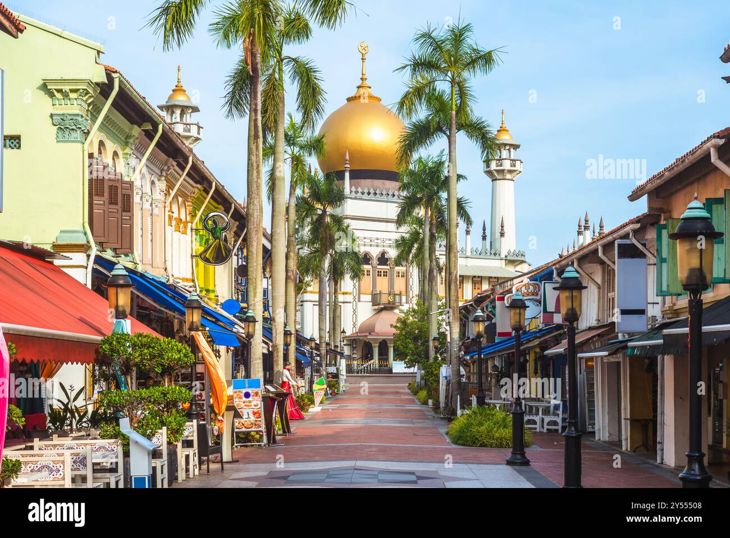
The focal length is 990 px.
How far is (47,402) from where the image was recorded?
19.0m

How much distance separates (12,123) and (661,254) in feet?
42.9

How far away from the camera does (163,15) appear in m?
22.0

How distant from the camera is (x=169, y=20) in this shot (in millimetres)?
21875

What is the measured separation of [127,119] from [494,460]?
37.9ft

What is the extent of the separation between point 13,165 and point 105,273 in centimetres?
291

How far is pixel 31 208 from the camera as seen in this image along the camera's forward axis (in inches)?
796

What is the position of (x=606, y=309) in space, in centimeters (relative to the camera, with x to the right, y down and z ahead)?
(632, 105, 2591)

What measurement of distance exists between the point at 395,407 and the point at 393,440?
1617 centimetres

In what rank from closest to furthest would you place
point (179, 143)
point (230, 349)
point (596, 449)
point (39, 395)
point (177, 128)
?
point (39, 395), point (596, 449), point (179, 143), point (230, 349), point (177, 128)

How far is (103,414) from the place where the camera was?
15.0 meters

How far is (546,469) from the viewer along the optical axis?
1756 centimetres

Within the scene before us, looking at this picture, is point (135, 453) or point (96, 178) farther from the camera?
point (96, 178)

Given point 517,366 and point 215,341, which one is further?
point 215,341

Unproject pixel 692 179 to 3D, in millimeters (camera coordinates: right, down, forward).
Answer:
(6006, -1632, 18109)

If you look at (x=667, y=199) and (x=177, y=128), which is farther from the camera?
(x=177, y=128)

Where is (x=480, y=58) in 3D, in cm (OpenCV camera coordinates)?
(342, -623, 2917)

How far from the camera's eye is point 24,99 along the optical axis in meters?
20.2

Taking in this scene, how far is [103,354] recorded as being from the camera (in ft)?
49.2

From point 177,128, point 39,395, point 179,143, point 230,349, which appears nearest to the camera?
point 39,395

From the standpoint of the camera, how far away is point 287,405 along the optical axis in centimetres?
2853

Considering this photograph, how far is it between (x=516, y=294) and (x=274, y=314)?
31.4 ft
